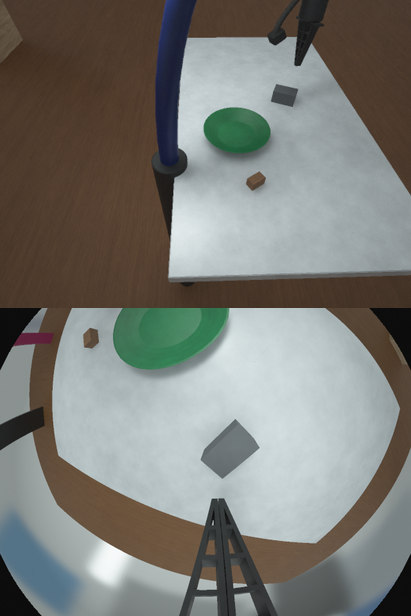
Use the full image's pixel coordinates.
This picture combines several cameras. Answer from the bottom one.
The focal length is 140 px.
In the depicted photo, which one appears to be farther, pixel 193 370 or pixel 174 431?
pixel 174 431

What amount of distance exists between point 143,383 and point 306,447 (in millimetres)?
297

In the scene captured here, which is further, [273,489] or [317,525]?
[317,525]

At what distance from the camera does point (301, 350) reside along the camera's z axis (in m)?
0.130

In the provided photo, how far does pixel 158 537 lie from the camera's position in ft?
6.966

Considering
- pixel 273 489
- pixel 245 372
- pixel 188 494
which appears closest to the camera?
pixel 245 372

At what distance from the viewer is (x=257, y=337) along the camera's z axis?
5.31 inches

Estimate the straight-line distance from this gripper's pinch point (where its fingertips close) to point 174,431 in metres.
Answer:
0.152

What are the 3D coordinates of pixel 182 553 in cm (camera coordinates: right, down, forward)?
(-44.6, 178.9, 230.8)

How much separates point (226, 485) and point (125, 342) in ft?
1.032

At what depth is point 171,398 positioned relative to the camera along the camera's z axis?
0.196m

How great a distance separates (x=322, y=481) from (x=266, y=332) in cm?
30.3

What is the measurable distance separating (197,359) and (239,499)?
0.846 feet

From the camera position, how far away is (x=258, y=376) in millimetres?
165

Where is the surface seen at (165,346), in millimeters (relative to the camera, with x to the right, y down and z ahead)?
(-60, -174, 153)

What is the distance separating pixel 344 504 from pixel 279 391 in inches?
14.80

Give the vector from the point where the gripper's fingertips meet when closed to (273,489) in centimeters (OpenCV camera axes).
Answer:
(12.3, 1.9, 13.9)

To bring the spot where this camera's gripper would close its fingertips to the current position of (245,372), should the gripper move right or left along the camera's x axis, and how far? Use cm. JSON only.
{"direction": "right", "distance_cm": 4.7}

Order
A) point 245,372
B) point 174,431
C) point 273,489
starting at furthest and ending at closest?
point 273,489 > point 174,431 > point 245,372

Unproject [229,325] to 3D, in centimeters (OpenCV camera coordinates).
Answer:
(3.6, -19.8, 13.2)

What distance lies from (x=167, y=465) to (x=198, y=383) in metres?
0.153

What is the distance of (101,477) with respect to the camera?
0.988 feet

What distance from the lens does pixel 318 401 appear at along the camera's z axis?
0.162 m

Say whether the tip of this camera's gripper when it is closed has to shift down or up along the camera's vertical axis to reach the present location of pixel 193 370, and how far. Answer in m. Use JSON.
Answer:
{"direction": "up", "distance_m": 0.168}

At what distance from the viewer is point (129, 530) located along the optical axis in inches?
87.11

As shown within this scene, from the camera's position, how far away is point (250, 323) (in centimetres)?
12.5

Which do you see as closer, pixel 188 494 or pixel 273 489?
pixel 273 489
